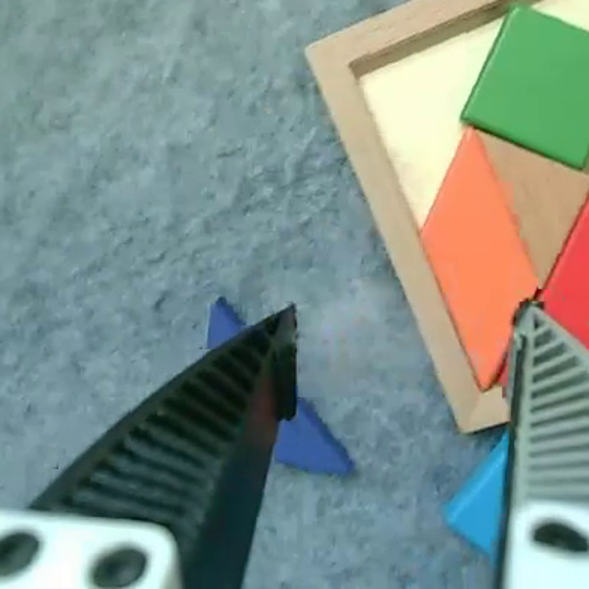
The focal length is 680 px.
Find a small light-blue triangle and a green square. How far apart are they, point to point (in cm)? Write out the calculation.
Small light-blue triangle: at (474, 513), depth ≈ 19.1 cm
Green square: at (547, 93), depth ≈ 18.1 cm
Offset across the image ≈ 11.7 cm
Depth offset = 19.1 − 18.1 = 1.0 cm
Straight-line distance = √(offset across the image² + depth offset²) = √(11.7² + 1.0²) = 11.7 cm
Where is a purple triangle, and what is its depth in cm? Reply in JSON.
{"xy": [307, 447], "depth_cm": 19.8}
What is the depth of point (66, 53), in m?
0.210
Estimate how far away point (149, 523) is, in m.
0.080
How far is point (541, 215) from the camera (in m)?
0.184
